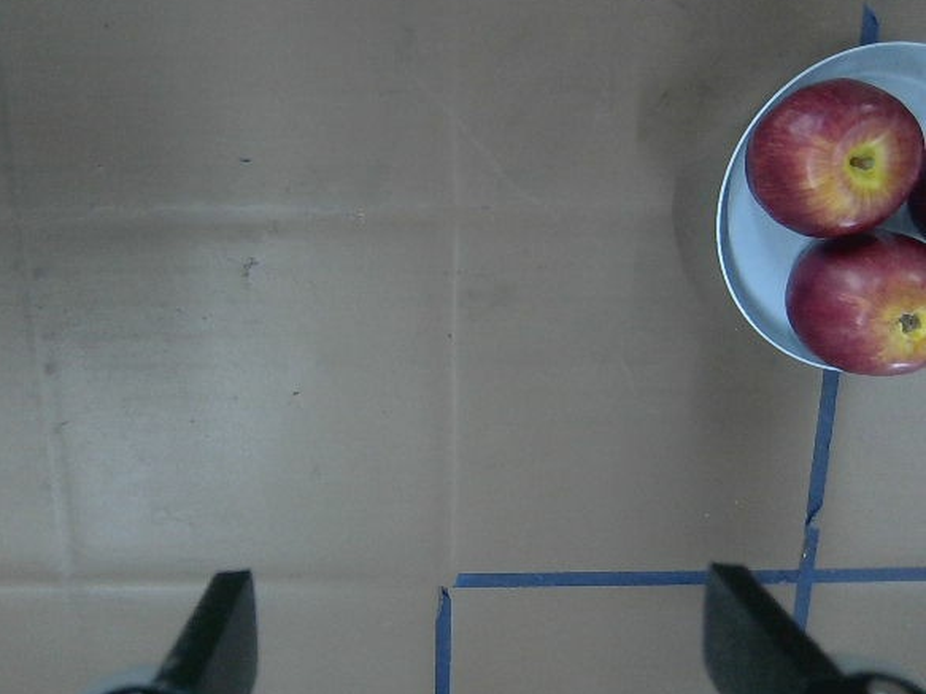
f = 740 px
In the wrist camera, up or down from the end effector centerline, how far is the apple at pixel 836,151? A rough figure will do.

12 cm up

What depth does the camera see the apple at pixel 836,151 at? A rough figure will do.

About 35 cm

What is the lateral distance, with direction, from the gripper tips to the apple at pixel 836,151? A rough figure will do.

19 cm to the right

